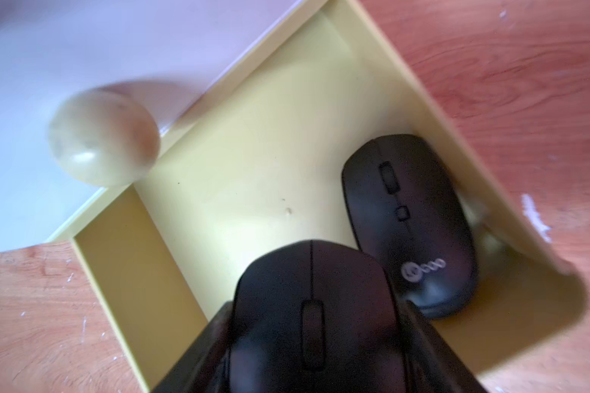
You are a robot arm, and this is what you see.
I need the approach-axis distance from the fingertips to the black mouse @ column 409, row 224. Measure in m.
0.044 meters or so.
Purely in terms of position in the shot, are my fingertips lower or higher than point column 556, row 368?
The fingertips are higher in the shot.
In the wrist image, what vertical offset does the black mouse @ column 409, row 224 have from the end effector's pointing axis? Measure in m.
Just 0.007 meters up.
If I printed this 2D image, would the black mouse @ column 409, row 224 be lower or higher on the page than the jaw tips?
In the 2D image, the black mouse @ column 409, row 224 appears higher than the jaw tips.
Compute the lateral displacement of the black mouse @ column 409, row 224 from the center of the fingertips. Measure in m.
Just about 0.045 meters to the right.
